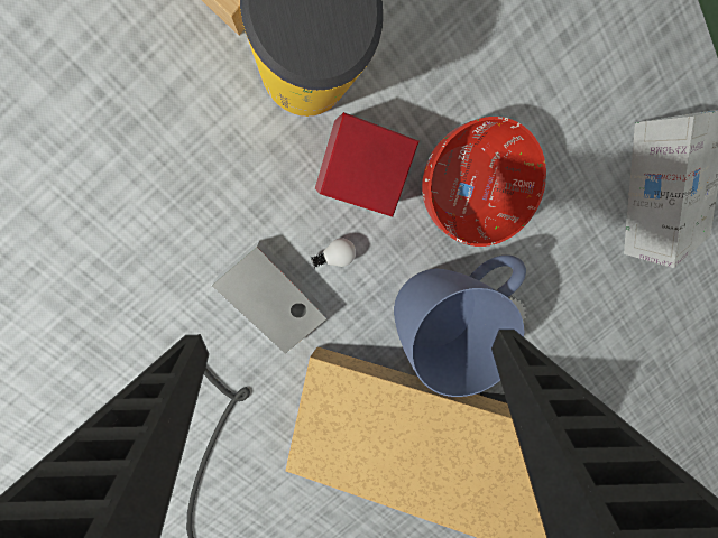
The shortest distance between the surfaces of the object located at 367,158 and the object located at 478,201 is 18 mm.
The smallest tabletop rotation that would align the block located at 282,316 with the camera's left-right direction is 51 degrees.
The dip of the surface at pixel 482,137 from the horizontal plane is 54 degrees.
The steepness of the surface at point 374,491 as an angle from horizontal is 21 degrees.
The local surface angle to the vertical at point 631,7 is 90 degrees.
